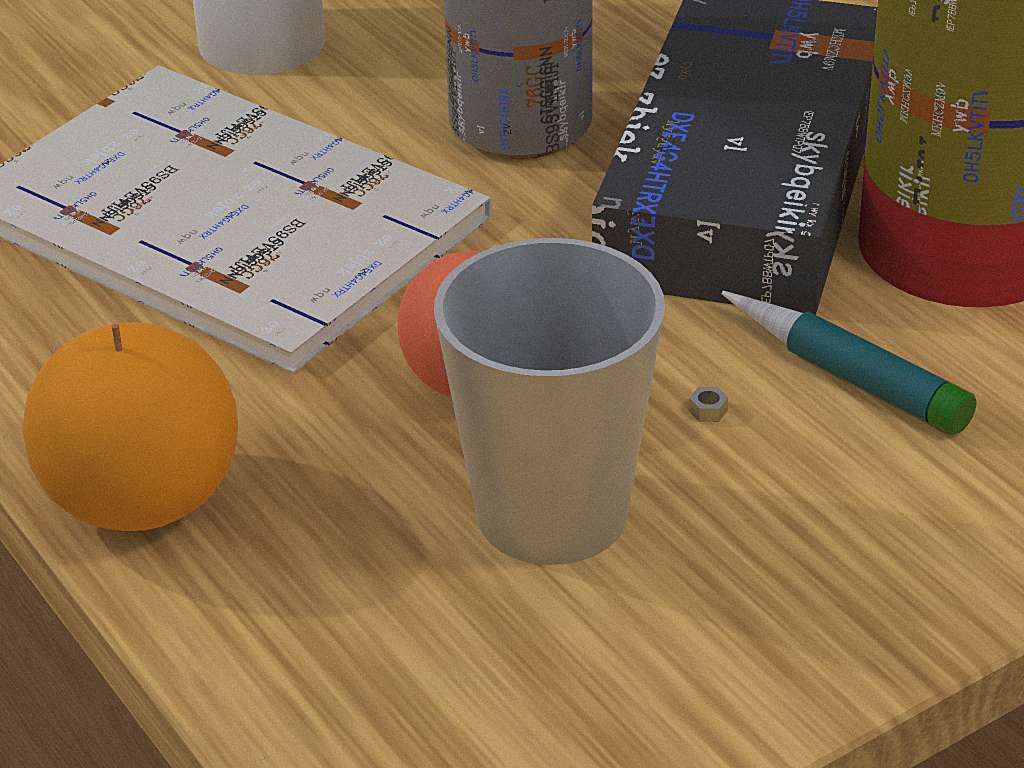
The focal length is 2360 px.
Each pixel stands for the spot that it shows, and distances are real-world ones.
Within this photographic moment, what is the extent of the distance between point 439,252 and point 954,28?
0.769ft

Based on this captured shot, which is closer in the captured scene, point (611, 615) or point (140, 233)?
point (611, 615)

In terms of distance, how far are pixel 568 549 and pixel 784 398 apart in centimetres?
12.4

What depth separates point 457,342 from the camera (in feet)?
2.552

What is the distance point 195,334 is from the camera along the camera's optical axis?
3.083 ft

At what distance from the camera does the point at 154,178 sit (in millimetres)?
1009

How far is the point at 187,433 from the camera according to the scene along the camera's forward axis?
812mm

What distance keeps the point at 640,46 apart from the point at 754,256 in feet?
0.692

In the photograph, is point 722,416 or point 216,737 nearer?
point 216,737

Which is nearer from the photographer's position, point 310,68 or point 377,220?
point 377,220

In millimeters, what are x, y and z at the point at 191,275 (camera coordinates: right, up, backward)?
(-130, 44, -953)

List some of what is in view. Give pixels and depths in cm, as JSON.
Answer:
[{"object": "cup", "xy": [550, 422], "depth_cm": 77.9}, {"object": "box", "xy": [744, 150], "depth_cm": 96.3}]

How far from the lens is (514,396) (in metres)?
0.772

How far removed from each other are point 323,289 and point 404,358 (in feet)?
0.155

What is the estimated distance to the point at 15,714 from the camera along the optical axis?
1787 mm

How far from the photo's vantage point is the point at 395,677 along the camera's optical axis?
0.789m

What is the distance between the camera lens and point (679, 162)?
957 millimetres

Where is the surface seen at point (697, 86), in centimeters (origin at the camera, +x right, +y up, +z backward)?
(7.9, 12.6, -100.2)
